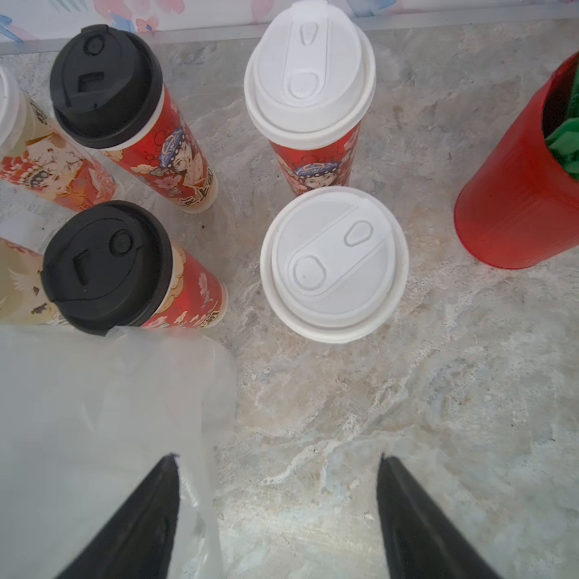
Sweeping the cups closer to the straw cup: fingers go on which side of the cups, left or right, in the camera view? left
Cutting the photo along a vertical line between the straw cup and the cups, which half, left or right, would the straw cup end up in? right
